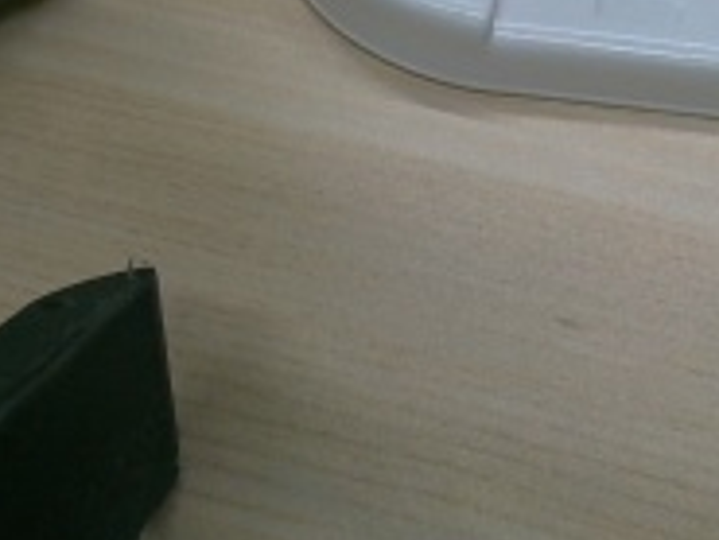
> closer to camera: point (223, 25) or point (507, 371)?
point (507, 371)
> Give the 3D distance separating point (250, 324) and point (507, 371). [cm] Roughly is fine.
3 centimeters
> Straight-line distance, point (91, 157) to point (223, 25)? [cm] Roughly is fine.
3 centimeters
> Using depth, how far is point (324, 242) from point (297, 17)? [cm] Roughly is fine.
4 centimeters
